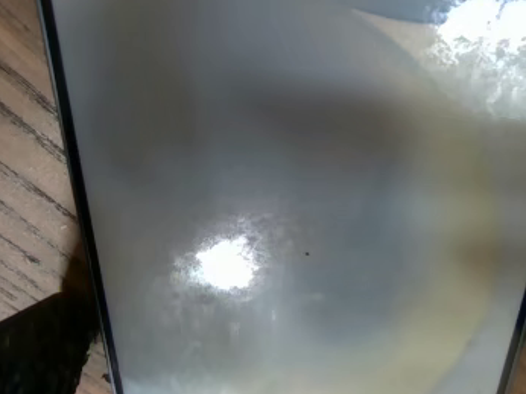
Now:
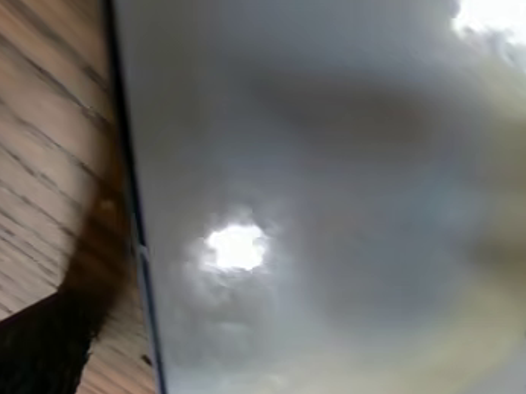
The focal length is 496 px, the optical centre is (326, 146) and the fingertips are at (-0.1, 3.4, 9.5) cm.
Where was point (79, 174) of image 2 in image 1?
[37, 199]
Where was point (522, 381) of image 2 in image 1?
[474, 386]
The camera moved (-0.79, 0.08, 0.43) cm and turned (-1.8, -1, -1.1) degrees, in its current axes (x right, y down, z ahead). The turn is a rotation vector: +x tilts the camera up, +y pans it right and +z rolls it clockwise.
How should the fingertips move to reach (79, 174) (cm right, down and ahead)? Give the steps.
In image 1: (37, 199)
Lens distortion: small
Without the rotation = (37, 199) rotated by (1.8, 1, 1.1) degrees = (48, 177)
Parallax in x = 48 − 79 = -31 px
Pixels from centre = 48 − 326 = -278 px
Depth = (focal length × move right − pixels from centre × move ahead) ÷ parallax = (496 × (-0.79) − (-278) × 0.43) ÷ (-31) = (-391.84 − (-119.54)) ÷ (-31) = -272.3 ÷ (-31) = 8.8 cm
Right of the camera = (x − centre x) × depth ÷ focal length = (79 − 326) × 8.8 ÷ 496 = -4.4 cm
Down from the camera = (y − centre y) × depth ÷ focal length = (174 − 146) × 8.8 ÷ 496 = 0.5 cm
Offset = (right, down, depth) − fingertips = (-4.4, 0.5, 8.8) − (-0.1, 3.4, 9.5) = (-4.3, -2.9, -0.7) cm
Between the fingers? no
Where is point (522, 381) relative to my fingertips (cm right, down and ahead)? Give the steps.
In image 1: (474, 386)
Lens distortion: small
Without the rotation = (474, 386) rotated by (1.8, 1, 1.1) degrees = (477, 371)
Parallax in x = 477 − 522 = -45 px
Pixels from centre = 477 − 326 = 151 px
Depth = (focal length × move right − pixels from centre × move ahead) ÷ parallax = (496 × (-0.79) − 151 × 0.43) ÷ (-45) = (-391.84 − 64.93) ÷ (-45) = -456.77 ÷ (-45) = 10.2 cm
Right of the camera = (x − centre x) × depth ÷ focal length = (522 − 326) × 10.2 ÷ 496 = 4.0 cm
Down from the camera = (y − centre y) × depth ÷ focal length = (381 − 146) × 10.2 ÷ 496 = 4.8 cm
Offset = (right, down, depth) − fingertips = (4.0, 4.8, 10.2) − (-0.1, 3.4, 9.5) = (4.1, 1.4, 0.7) cm
Between the fingers? maybe
